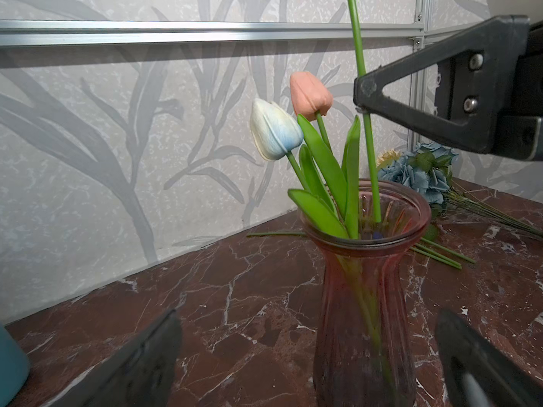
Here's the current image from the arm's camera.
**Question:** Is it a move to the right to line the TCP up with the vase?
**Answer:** yes

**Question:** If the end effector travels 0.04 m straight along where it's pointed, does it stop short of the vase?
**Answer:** yes

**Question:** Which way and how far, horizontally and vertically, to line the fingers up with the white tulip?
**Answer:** The offset is 0.022 m left and 0.031 m up.

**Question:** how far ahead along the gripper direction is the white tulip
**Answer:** 0.110 m along the approach axis.

